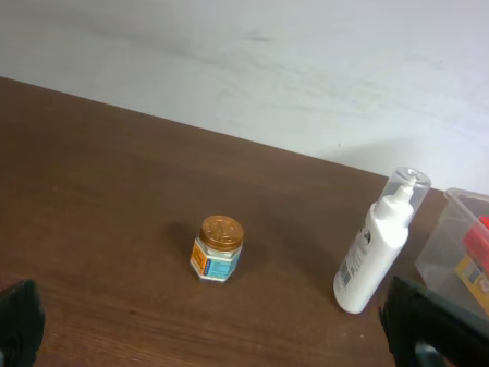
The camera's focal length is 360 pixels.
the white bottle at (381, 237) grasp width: 34 mm
